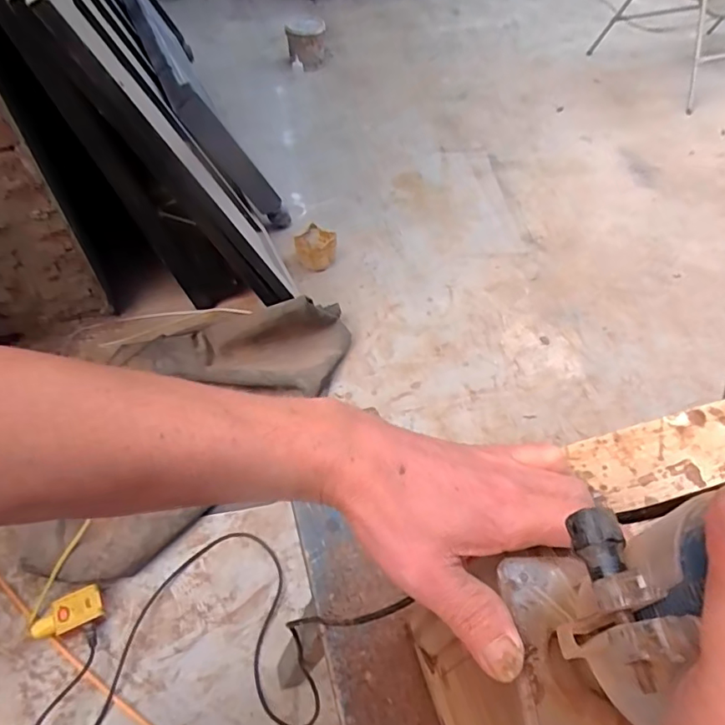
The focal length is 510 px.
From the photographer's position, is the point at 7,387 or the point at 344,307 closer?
the point at 7,387

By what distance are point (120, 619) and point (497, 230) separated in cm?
153.4

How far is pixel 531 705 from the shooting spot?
0.694 feet

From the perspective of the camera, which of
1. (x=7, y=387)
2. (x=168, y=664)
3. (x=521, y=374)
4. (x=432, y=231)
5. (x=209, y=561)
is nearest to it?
(x=7, y=387)

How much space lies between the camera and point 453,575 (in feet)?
0.762

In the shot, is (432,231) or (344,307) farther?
(432,231)

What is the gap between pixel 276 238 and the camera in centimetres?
172.4

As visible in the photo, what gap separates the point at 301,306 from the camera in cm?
129.8

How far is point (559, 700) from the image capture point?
8.38 inches

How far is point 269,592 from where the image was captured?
3.355 ft

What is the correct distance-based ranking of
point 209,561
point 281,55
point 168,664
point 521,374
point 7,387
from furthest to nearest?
point 281,55
point 521,374
point 209,561
point 168,664
point 7,387

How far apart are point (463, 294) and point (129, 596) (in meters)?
1.158

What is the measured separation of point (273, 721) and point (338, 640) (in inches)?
20.24

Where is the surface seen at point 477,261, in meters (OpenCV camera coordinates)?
(0.372, -0.325, 1.656)

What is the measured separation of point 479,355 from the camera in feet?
4.698

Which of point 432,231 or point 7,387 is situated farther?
point 432,231

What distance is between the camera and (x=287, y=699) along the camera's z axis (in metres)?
0.919

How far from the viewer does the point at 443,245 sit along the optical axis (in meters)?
1.703

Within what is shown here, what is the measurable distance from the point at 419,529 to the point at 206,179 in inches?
50.81

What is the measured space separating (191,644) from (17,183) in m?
0.976

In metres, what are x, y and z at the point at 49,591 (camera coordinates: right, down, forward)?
(-0.603, 0.442, 0.991)

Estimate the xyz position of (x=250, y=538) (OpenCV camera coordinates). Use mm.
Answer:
(-237, 375, 1093)

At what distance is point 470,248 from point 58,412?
5.276 ft
